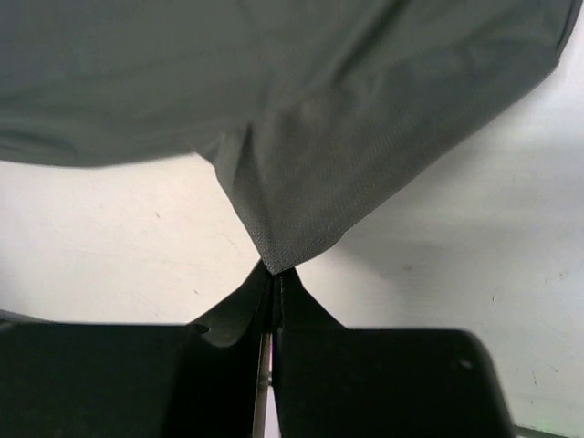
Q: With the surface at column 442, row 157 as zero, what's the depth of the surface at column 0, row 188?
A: 15.9 cm more distance.
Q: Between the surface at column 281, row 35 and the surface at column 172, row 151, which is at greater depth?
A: The surface at column 172, row 151, it's more distant.
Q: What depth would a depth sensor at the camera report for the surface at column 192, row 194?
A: 25.9 cm, roughly.
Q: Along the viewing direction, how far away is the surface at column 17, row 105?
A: I'd say 28.6 cm.
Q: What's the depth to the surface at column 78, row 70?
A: 25.8 cm, roughly.
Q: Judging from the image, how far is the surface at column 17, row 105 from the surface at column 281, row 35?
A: It comes to 23.4 cm.
